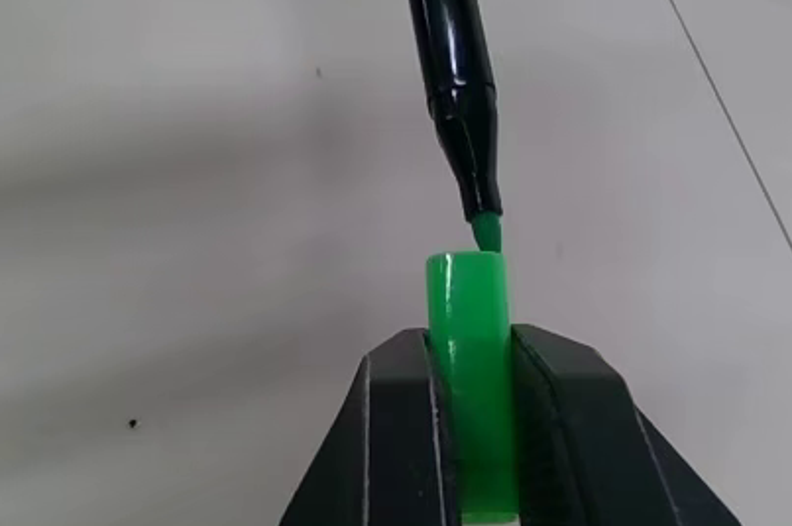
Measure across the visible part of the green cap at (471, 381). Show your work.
Actual span ≈ 3.3 cm
Endpoints: (465, 252), (479, 523)
Apparent span = sqrt((479 - 465)^2 + (523 - 252)^2) = 271 px
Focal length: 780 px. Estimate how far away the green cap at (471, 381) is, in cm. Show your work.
Depth = focal length * actual span / apparent span = 780 * 3.3 / 271 = 9.5 cm
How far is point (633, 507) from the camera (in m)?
0.064
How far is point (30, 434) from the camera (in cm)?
14.8
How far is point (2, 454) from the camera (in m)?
0.145
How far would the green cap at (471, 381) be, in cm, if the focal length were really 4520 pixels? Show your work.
Depth = focal length * actual span / apparent span = 4520 * 3.3 / 271 = 55.0 cm
